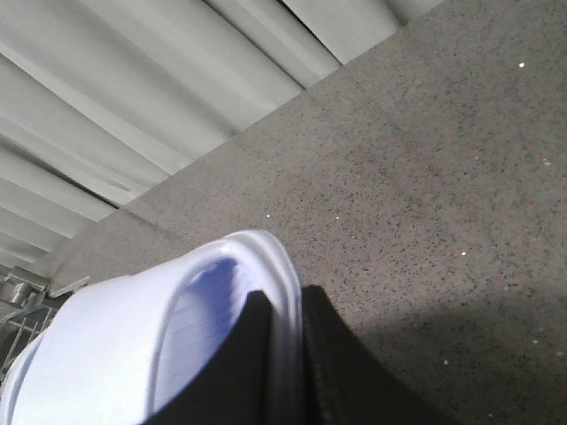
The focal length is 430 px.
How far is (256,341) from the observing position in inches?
3.37

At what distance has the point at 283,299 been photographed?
0.105 metres

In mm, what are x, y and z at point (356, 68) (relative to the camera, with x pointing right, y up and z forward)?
(94, 182, 589)

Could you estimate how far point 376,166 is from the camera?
0.460 metres

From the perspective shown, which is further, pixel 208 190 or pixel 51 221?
pixel 51 221

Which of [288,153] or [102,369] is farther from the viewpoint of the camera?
[288,153]

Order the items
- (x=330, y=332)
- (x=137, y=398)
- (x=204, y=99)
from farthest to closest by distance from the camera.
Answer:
(x=204, y=99)
(x=137, y=398)
(x=330, y=332)

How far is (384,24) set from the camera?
563 millimetres

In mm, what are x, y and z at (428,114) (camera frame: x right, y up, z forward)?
(144, 90, 444)

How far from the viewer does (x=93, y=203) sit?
40.17 inches

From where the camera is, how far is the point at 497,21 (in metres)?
0.442

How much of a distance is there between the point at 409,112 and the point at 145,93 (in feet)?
1.462

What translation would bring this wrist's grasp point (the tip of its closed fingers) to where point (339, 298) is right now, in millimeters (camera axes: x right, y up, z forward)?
(48, -57, 283)

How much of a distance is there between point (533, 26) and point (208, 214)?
484 mm

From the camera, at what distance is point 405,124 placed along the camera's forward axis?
0.461 m

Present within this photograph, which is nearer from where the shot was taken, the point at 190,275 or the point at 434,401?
the point at 190,275

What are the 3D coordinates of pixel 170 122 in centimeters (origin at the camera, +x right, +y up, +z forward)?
(-20.1, 13.9, 75.2)

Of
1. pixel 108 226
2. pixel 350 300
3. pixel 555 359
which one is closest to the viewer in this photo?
pixel 555 359

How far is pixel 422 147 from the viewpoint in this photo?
1.398 feet

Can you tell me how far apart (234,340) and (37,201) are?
1125 mm

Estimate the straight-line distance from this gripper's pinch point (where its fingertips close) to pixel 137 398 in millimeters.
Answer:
48

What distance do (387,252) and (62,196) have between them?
0.860 meters

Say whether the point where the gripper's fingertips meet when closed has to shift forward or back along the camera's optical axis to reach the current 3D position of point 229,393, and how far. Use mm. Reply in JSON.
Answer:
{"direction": "back", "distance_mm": 48}

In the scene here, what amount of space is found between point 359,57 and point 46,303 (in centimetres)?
94.0

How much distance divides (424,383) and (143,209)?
2.389 ft

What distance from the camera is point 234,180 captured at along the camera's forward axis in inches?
26.70

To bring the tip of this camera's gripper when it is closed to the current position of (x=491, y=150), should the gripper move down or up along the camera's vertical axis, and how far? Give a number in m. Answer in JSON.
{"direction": "up", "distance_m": 0.076}
